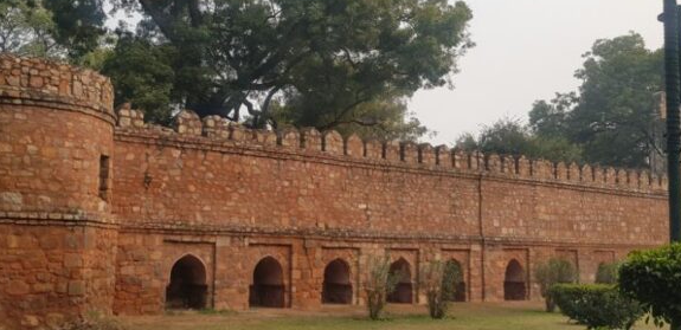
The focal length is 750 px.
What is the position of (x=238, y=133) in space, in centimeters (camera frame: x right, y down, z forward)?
(-212, -66, 1549)

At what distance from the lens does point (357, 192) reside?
17564 millimetres

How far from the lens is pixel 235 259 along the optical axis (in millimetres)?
15078

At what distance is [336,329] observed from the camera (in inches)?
506

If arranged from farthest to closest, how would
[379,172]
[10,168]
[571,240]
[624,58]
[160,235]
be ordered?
[624,58] > [571,240] > [379,172] > [160,235] > [10,168]

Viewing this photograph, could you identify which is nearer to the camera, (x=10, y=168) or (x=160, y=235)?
(x=10, y=168)

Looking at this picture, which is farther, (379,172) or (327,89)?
(327,89)

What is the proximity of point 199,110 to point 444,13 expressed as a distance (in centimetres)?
824

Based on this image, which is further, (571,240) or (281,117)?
(281,117)

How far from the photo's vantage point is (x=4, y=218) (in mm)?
10476

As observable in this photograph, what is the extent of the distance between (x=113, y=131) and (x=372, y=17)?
34.8ft

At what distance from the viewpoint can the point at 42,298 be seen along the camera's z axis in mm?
10650

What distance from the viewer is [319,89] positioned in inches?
965

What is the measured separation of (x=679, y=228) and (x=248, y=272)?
27.2ft

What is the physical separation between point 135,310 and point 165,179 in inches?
99.3

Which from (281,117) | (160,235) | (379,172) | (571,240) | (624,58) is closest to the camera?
(160,235)

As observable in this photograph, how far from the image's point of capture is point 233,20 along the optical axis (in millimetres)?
22827

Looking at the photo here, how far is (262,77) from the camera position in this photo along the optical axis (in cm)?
2487

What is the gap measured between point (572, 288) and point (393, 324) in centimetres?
335

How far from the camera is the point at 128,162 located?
44.9ft

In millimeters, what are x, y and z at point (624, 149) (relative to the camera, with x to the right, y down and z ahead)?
(13211, -714, 35825)

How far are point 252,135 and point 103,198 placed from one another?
4.05m

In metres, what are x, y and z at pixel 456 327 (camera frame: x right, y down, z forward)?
(2.10, 2.95, 13.77)
